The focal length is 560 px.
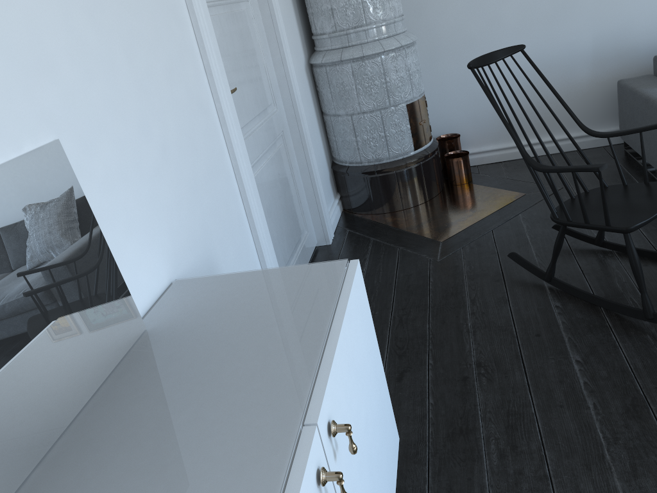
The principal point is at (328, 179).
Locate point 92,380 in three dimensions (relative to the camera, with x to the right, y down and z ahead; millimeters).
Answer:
(-496, 423, 1188)

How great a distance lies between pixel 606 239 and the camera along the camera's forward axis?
277 centimetres

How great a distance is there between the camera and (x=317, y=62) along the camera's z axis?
3.55 meters

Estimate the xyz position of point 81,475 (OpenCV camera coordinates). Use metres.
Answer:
(-3.62, 4.35, 8.28)

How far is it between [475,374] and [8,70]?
1.77 meters

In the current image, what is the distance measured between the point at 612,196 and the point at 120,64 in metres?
2.02

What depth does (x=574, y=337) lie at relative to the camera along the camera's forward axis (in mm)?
2141

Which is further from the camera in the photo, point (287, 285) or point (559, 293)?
point (287, 285)

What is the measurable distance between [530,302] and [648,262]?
1.92ft

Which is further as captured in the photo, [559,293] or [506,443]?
[559,293]

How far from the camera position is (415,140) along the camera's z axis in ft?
11.9

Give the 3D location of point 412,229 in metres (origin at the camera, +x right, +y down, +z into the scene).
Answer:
(0.50, 0.30, 3.37)

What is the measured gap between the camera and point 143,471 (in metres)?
8.49

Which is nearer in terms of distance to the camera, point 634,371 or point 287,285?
point 634,371

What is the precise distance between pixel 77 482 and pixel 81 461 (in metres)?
0.29

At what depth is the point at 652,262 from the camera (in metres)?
2.50

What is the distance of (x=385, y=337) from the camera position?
7.92ft

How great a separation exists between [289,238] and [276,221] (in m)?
0.19

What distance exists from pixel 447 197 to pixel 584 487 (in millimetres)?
2293

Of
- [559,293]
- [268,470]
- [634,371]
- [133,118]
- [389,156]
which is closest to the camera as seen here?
[133,118]

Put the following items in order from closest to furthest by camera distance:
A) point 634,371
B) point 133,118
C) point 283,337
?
1. point 133,118
2. point 634,371
3. point 283,337

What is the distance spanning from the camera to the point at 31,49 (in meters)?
1.23

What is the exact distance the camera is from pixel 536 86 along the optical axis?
3946mm
